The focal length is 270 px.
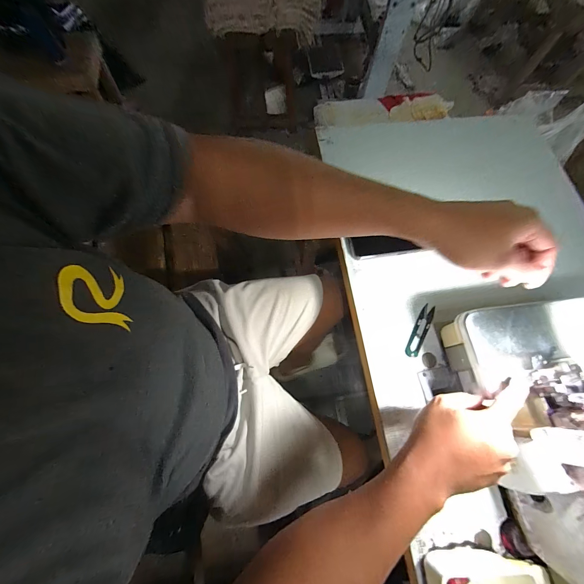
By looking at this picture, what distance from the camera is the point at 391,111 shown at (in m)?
0.86

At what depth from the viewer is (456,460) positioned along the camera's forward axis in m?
0.27

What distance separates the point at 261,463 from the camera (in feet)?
1.52

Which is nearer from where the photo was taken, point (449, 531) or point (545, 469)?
point (545, 469)

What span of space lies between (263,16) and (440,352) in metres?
1.30

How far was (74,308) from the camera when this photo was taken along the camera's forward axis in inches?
7.83

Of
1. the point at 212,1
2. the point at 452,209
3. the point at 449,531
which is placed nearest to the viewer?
the point at 452,209

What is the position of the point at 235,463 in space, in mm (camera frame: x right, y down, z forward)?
(-92, 282, 447)

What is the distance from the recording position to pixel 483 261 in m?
0.26

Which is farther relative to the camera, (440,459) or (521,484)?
(521,484)

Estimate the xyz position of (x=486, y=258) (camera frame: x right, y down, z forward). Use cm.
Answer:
(18.1, -3.1, 25.4)

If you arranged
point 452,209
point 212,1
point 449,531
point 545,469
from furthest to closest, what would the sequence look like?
point 212,1, point 449,531, point 545,469, point 452,209

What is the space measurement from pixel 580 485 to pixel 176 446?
17.34 inches

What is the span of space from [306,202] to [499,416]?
1.003 ft

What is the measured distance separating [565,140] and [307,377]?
42.93 inches

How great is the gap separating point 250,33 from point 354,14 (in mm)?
1185

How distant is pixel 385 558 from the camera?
25.4 cm

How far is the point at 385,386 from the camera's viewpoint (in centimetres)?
44.3

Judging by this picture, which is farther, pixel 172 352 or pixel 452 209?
pixel 172 352

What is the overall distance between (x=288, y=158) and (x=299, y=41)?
4.139 feet

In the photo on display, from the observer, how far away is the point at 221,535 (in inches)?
21.10

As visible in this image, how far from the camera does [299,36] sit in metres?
1.09

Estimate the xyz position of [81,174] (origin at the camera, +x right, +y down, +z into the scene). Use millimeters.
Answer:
(-145, -81, 188)
